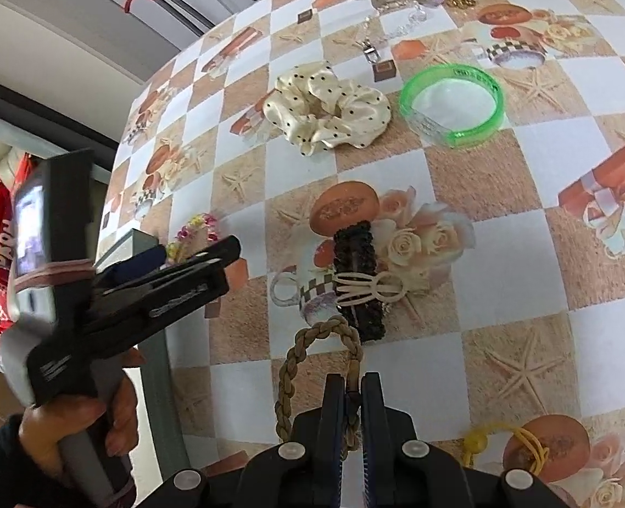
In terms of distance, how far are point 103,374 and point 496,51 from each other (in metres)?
0.35

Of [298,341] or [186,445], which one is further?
[186,445]

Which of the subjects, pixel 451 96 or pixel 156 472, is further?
pixel 156 472

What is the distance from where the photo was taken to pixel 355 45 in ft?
0.95

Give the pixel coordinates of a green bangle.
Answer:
(451, 104)

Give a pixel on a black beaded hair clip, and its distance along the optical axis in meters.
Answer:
(358, 282), 0.197 meters

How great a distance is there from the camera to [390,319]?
20.0cm

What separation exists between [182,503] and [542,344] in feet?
0.60

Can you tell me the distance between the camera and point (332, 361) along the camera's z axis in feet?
0.69

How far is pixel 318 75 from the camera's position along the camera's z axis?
0.23 m

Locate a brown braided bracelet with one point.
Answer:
(314, 364)

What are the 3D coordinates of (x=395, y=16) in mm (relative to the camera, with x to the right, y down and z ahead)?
(75, -248, 277)

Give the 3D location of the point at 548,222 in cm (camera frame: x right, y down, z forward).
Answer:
(13.9, -2.4, 16.6)

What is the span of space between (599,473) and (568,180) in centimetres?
18.0

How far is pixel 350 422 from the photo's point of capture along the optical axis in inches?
4.58

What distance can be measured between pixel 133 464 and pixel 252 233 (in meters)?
0.29

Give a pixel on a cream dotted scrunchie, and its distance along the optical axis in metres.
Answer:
(325, 111), 0.245 metres

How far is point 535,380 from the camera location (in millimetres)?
146

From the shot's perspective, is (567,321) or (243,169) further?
(243,169)

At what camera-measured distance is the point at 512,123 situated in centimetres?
19.3

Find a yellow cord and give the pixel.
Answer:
(500, 441)

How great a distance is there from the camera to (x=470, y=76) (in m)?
0.21
